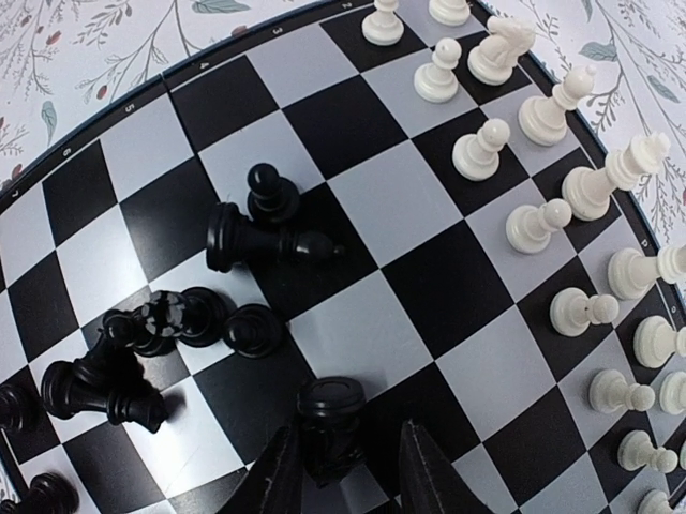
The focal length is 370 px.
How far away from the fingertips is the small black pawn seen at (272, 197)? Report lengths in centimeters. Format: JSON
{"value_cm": 7.1}
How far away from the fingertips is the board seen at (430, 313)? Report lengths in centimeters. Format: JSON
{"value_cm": 4.4}
